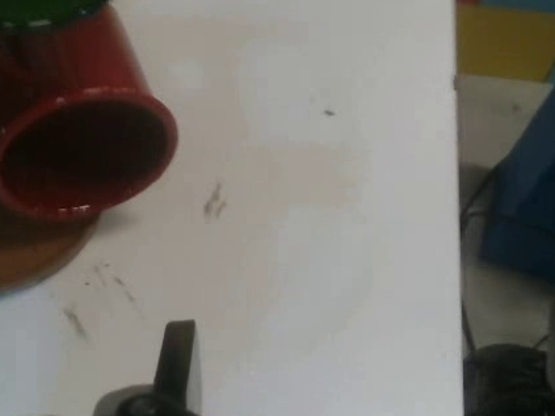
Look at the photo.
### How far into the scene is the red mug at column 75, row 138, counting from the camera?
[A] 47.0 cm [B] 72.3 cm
[A]

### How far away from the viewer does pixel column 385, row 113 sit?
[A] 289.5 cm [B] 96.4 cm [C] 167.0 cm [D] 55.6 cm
[D]

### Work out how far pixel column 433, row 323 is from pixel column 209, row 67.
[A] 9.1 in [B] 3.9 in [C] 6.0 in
[A]

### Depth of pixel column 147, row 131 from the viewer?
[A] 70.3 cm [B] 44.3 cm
[B]

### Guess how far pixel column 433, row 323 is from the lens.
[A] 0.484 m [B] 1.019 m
[A]

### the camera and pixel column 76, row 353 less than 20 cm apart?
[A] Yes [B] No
[B]

